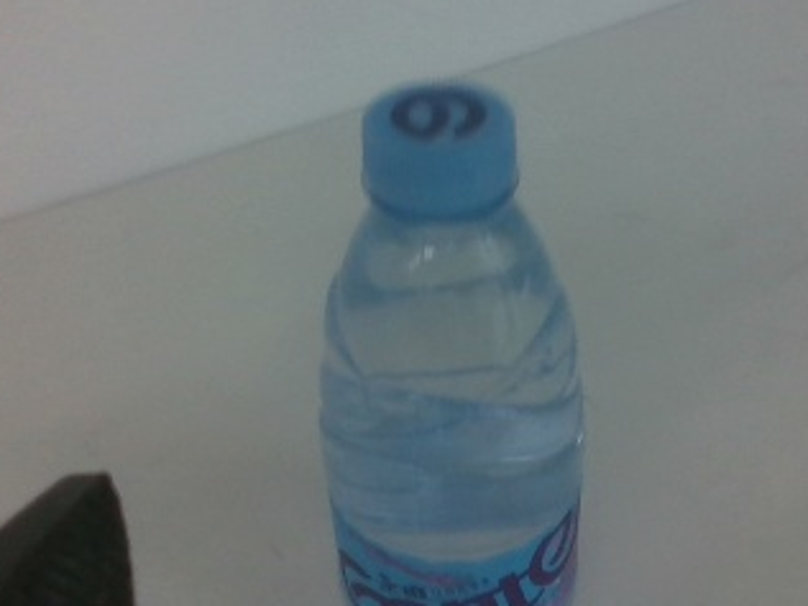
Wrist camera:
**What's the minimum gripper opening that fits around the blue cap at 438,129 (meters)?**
0.03 m

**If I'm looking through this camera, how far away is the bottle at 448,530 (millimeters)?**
249 mm

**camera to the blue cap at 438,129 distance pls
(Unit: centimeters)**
21 cm

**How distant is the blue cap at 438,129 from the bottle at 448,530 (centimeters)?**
9 cm

